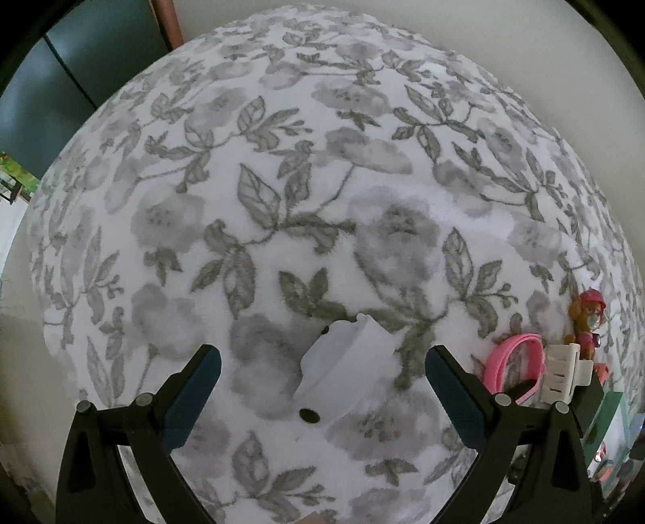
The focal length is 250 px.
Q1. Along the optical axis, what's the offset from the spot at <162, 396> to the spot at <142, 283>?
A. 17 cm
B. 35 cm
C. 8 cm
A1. C. 8 cm

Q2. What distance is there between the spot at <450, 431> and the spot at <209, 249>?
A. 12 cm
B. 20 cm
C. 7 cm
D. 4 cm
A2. B. 20 cm

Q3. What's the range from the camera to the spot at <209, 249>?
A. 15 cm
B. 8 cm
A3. A. 15 cm

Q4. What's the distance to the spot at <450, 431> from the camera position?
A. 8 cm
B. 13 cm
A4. B. 13 cm

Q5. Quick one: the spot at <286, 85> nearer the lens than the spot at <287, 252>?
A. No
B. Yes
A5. A. No

